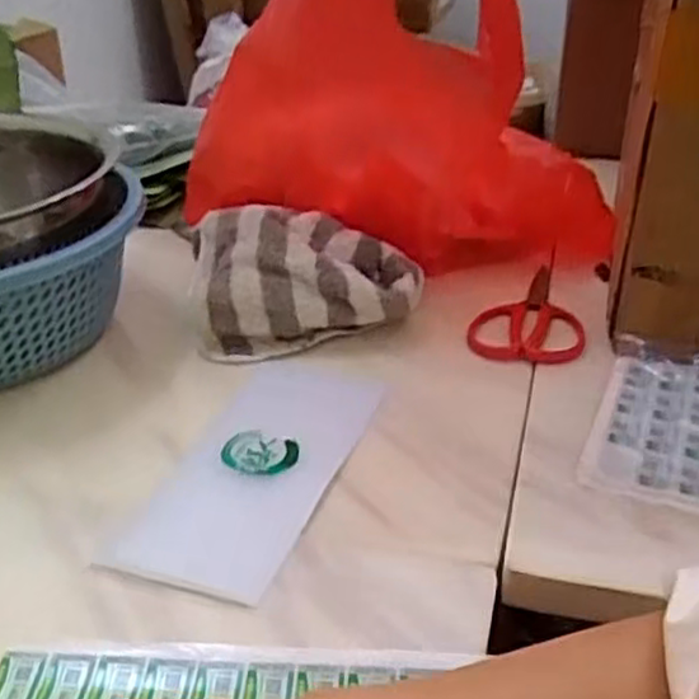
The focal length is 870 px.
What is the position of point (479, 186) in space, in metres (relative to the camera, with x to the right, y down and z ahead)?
(0.123, -0.153, 0.828)

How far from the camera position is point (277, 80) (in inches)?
32.14

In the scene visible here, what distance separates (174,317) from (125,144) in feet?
1.19

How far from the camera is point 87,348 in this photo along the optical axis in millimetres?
727

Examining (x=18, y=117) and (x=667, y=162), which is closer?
(x=667, y=162)

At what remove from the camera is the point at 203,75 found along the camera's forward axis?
4.510ft

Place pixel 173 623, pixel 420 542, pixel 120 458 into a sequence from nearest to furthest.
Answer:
1. pixel 173 623
2. pixel 420 542
3. pixel 120 458

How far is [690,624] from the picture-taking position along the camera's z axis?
343 millimetres

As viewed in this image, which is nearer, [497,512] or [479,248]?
[497,512]

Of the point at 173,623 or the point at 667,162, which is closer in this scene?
the point at 173,623

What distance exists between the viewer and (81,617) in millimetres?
490

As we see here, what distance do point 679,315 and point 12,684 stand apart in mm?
529

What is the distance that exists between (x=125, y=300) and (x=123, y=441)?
235 millimetres

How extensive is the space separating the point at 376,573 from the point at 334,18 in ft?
1.68

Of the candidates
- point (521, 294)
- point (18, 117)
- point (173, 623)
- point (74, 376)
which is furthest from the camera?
point (521, 294)

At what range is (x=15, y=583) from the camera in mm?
514

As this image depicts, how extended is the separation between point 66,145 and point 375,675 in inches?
21.38

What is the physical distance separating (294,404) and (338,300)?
0.12 meters

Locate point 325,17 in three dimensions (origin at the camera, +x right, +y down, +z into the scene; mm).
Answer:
(-21, -296, 795)

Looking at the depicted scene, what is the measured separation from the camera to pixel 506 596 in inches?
20.36

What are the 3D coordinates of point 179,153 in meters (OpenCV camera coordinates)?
(-0.200, -0.230, 1.041)

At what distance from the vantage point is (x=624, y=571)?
50.8 cm

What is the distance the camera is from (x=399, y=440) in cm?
63.7
